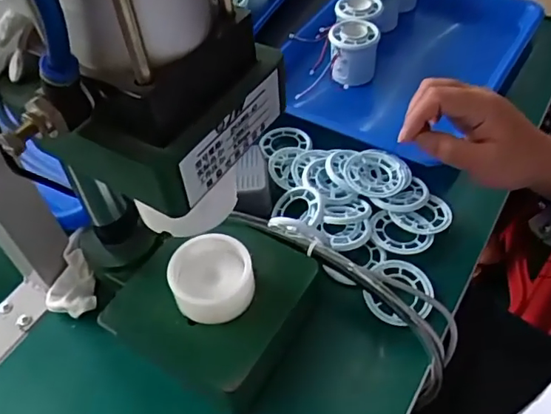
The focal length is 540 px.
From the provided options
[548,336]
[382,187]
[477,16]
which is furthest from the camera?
[548,336]

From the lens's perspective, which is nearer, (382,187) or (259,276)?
(259,276)

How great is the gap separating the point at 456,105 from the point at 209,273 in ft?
0.738

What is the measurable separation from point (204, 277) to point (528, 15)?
586mm

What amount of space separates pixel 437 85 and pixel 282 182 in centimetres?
18.1

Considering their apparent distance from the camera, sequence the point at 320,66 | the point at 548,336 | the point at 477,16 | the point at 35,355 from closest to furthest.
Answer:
the point at 35,355 → the point at 320,66 → the point at 477,16 → the point at 548,336

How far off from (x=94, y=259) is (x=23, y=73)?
0.223m

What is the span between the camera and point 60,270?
46.1cm

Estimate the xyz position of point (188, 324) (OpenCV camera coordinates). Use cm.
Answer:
(-6.5, 8.7, 40.0)

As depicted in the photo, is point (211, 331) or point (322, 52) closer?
point (211, 331)

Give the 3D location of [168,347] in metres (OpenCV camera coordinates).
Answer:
(-0.078, 0.103, 0.395)

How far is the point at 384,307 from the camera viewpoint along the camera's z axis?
17.13 inches

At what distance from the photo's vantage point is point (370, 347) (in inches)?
18.04

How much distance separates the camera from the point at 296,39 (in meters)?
0.672

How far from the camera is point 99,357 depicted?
433mm

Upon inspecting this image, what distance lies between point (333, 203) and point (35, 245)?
0.263 metres

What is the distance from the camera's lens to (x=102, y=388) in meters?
0.429

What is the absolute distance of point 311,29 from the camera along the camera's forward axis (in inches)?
27.28

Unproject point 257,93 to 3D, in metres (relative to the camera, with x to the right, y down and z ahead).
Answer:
(-0.009, -0.055, 0.259)

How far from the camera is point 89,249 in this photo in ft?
1.490

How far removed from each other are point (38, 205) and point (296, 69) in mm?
383

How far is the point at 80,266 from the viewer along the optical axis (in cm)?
46.6

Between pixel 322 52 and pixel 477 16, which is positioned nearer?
pixel 322 52
